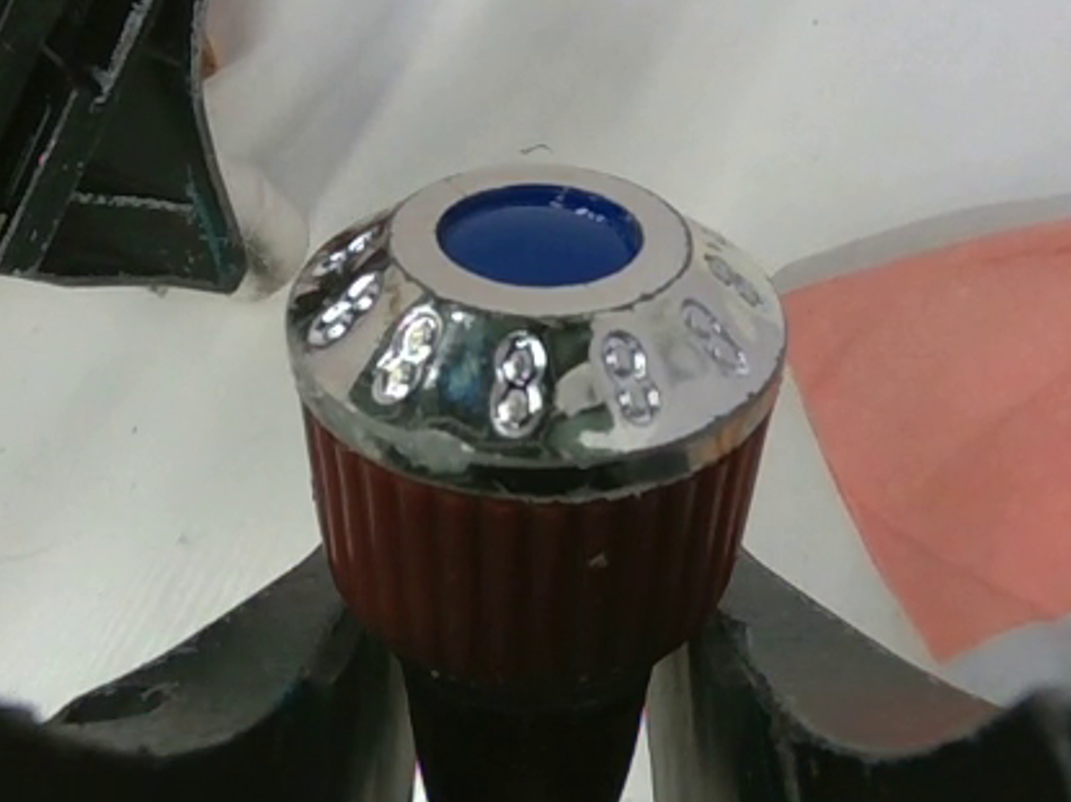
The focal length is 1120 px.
Looking at the picture, what's the actual width of the round silvery knob? Reply in plain English. 3.5 centimetres wide.
i need the depth for the round silvery knob
Reply in plain English. That's 7.6 centimetres.
